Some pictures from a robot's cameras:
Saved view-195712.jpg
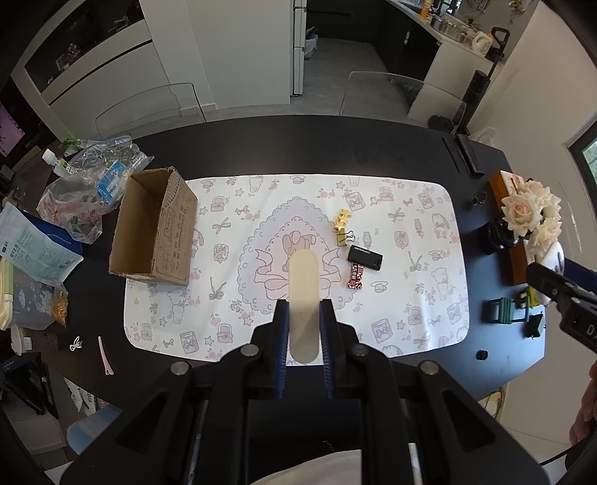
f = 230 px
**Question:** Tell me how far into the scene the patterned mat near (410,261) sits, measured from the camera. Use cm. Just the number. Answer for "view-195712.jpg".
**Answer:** 44.8

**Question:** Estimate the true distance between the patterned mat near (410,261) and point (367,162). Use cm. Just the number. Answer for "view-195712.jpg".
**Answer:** 25.6

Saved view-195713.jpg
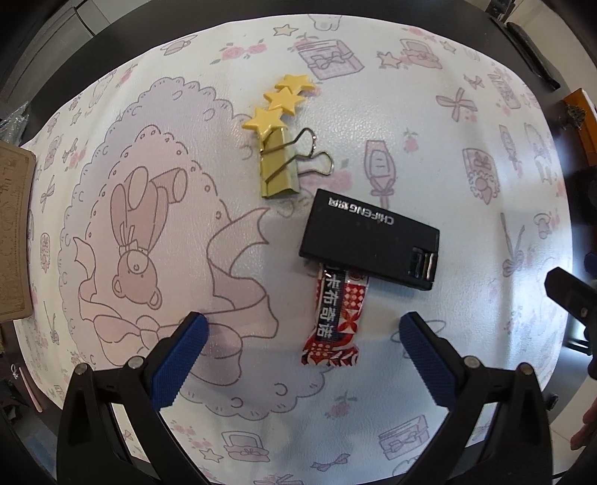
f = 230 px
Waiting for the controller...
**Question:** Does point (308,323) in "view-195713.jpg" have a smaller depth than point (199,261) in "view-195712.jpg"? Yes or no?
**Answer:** yes

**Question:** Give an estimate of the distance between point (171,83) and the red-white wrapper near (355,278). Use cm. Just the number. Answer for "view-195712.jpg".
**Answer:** 184.2

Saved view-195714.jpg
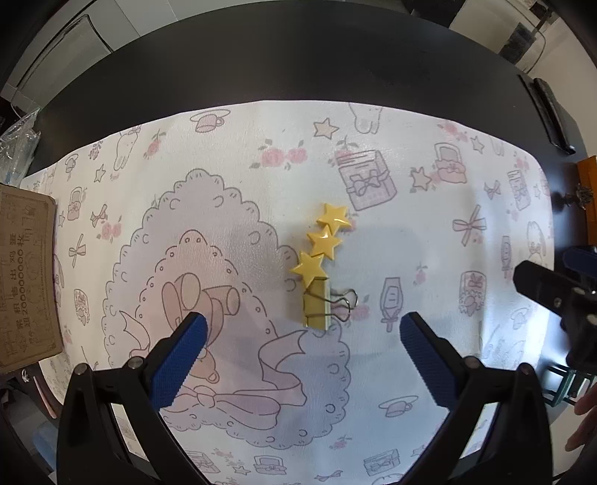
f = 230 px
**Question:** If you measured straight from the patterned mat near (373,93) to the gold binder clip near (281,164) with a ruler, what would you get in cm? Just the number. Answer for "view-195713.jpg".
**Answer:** 8.0

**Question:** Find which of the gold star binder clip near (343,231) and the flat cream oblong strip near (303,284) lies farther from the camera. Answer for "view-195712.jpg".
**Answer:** gold star binder clip

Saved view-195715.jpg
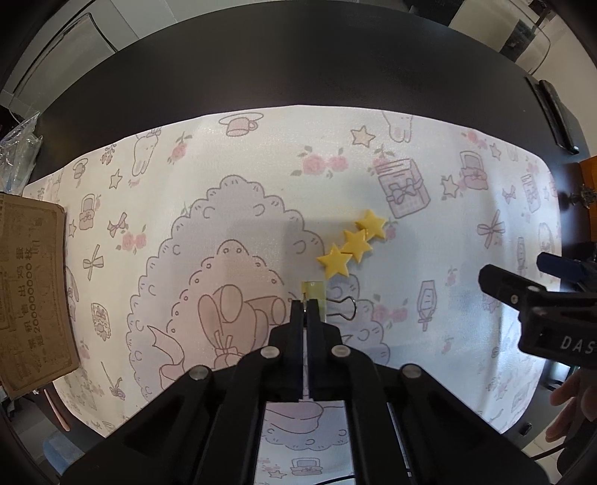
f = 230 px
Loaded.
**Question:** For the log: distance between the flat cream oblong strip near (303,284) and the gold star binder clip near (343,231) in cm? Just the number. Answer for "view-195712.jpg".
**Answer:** 33.5

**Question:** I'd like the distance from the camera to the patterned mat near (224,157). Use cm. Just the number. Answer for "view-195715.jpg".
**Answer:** 17.2

